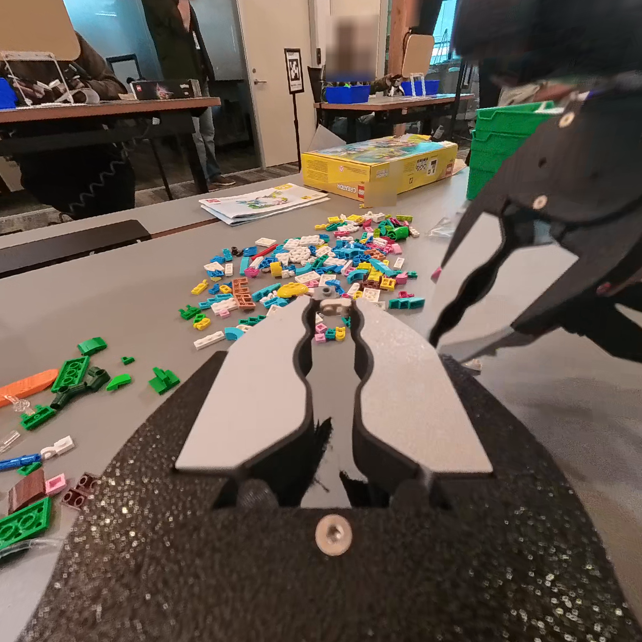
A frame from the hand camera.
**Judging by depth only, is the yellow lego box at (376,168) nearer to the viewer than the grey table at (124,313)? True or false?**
false

